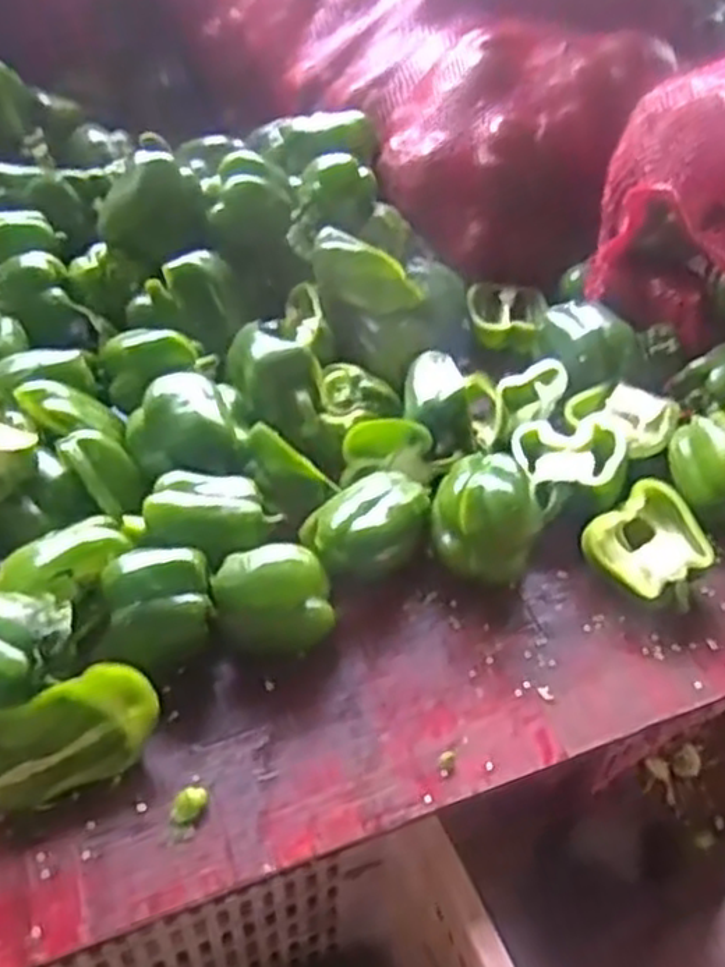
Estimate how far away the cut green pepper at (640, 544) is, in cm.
70.9
